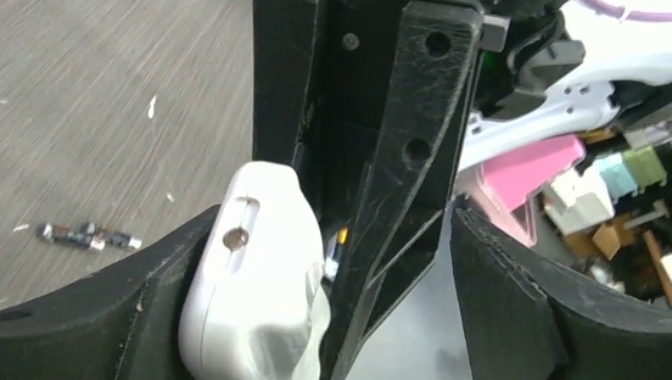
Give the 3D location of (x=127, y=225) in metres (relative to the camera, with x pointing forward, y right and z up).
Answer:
(0.415, -0.162, -0.027)

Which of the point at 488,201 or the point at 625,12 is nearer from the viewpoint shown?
the point at 625,12

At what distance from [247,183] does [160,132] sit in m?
0.393

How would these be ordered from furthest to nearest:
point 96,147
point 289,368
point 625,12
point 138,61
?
point 138,61, point 96,147, point 625,12, point 289,368

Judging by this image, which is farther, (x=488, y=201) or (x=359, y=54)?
(x=488, y=201)

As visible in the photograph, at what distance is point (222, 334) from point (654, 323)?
0.228 feet

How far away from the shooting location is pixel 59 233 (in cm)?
36.7

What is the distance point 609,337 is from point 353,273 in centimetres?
10.1

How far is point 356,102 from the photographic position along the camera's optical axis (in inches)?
7.15

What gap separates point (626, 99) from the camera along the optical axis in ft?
1.440

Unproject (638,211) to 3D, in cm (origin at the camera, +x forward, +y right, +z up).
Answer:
(451.2, 264.1, -18.4)

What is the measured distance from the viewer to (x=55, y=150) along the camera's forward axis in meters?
0.394

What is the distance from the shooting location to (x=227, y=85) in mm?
575

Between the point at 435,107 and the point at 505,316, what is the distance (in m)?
0.072

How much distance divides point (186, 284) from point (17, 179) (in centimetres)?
31.8

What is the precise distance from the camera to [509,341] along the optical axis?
0.098m

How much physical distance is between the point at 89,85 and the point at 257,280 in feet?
1.316

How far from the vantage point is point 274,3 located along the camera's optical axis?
159mm

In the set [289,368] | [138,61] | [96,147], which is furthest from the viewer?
[138,61]

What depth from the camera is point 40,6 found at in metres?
0.433

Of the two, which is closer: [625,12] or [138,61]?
[625,12]

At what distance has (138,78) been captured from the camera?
0.484m

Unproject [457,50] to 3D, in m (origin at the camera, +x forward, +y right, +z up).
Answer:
(0.147, 0.035, 0.040)
